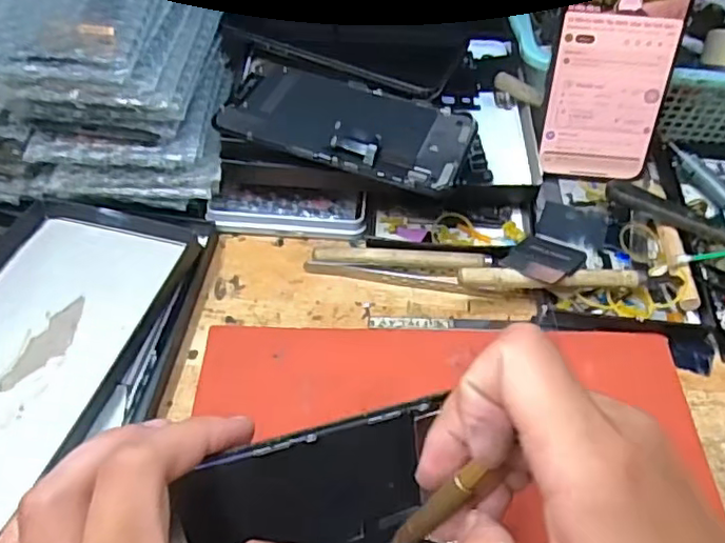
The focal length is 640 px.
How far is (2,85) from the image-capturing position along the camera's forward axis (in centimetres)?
34.0

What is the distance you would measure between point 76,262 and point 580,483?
0.956ft

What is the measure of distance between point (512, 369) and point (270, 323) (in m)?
0.201

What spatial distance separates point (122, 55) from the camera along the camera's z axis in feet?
1.079

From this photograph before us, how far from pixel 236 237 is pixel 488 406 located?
24.8 cm

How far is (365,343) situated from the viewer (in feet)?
1.156

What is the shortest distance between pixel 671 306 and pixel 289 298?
0.224 metres

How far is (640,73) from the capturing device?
0.391m

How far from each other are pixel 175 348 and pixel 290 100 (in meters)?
0.156

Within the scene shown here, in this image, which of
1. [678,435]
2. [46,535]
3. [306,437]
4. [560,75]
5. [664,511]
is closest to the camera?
[664,511]

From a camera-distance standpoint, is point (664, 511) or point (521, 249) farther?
point (521, 249)

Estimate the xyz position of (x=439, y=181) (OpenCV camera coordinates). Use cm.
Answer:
(4.2, -4.9, 34.8)

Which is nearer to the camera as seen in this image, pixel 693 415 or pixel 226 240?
pixel 693 415

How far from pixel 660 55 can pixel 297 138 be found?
0.742 feet

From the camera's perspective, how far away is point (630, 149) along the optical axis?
419mm

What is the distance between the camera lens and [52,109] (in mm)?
356

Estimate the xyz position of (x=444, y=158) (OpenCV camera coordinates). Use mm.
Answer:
(46, -64, 362)

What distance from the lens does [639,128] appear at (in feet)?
1.346

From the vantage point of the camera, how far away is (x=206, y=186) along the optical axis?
1.244ft

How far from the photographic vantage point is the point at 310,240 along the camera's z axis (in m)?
0.405

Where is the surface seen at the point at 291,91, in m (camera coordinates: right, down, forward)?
(-0.042, -0.107, 0.386)

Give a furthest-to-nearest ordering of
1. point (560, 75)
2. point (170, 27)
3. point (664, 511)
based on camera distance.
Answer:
1. point (560, 75)
2. point (170, 27)
3. point (664, 511)
